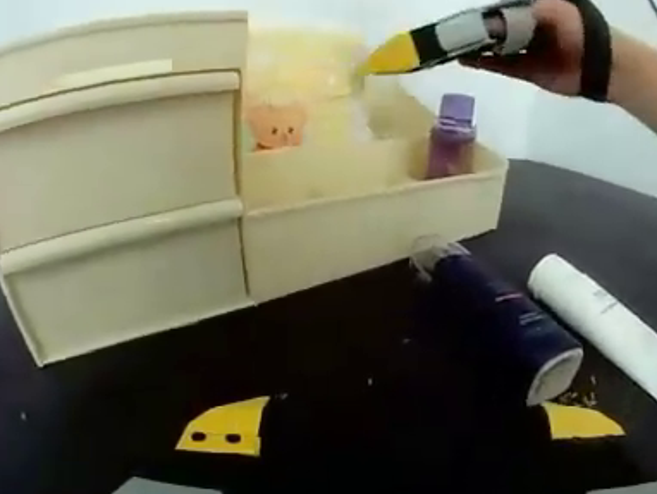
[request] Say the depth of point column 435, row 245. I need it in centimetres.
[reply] approximately 22.1 centimetres
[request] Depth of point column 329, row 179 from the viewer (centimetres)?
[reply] approximately 26.4 centimetres
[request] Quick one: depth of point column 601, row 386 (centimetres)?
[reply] approximately 12.1 centimetres
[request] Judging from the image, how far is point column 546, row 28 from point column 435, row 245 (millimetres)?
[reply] approximately 164 millimetres
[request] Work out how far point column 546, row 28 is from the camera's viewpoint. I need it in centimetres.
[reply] approximately 17.2 centimetres
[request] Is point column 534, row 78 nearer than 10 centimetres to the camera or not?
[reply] no
